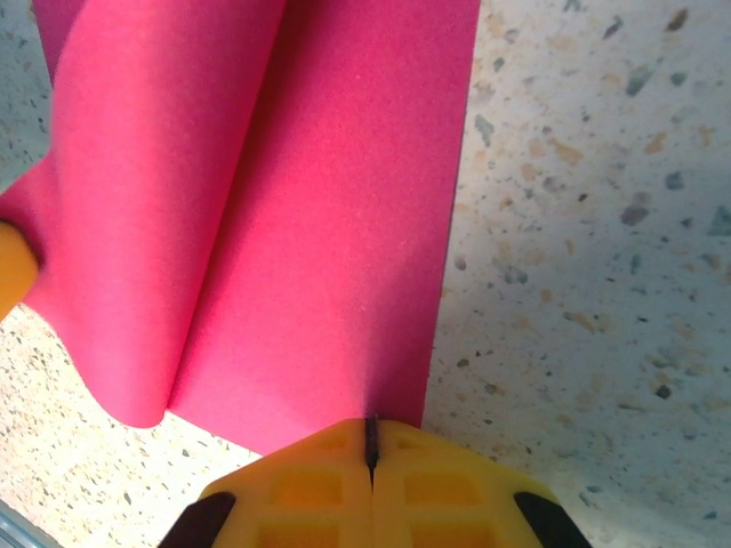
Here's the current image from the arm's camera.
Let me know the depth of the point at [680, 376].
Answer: Approximately 64 mm.
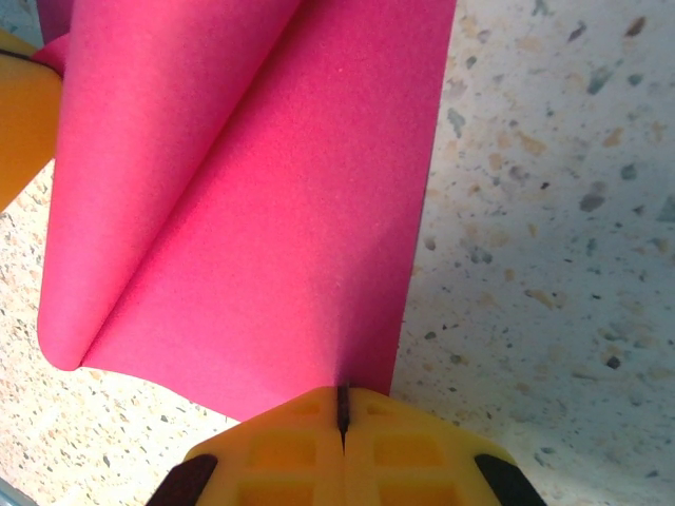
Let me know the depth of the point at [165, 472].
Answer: Approximately 139 mm.
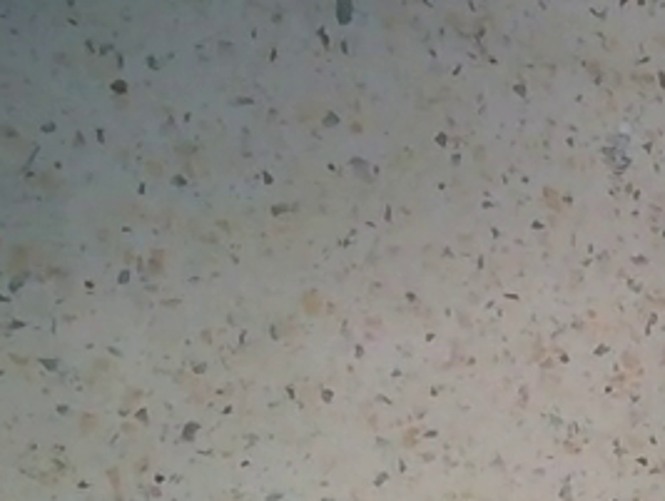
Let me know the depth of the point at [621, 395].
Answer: Approximately 198 mm.
